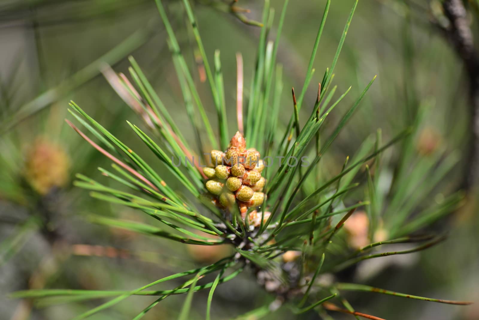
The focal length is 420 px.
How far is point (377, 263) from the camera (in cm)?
19.3
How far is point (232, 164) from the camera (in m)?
0.14
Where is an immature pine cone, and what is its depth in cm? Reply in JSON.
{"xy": [236, 176], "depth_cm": 14.0}
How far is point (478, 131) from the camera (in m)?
0.19
